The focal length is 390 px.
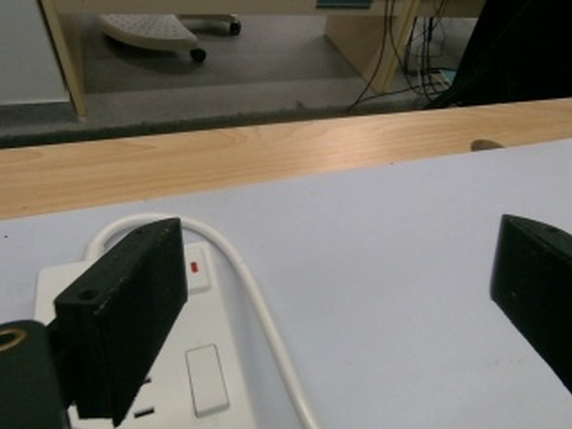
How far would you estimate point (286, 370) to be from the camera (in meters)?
0.18

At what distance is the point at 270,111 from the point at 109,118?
55.0 cm

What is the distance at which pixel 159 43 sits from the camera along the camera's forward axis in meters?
1.52

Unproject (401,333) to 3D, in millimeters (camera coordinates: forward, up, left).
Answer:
(227, -70, -68)

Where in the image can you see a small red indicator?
(193, 267)

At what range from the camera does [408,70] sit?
1805mm

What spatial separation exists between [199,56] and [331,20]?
0.71m

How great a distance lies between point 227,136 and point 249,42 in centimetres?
161.5

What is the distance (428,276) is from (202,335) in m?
0.15

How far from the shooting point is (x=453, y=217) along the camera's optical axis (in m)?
0.30

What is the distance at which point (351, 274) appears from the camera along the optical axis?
0.25 meters

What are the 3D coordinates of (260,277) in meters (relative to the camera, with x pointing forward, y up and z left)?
(0.240, -0.039, 0.016)

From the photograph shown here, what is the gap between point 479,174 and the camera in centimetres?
34.1

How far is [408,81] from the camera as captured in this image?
5.698ft

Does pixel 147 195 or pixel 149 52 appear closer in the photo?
pixel 147 195

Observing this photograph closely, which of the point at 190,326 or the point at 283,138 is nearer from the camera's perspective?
the point at 190,326

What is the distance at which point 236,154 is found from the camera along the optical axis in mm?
346

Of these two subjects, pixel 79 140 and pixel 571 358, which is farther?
pixel 79 140
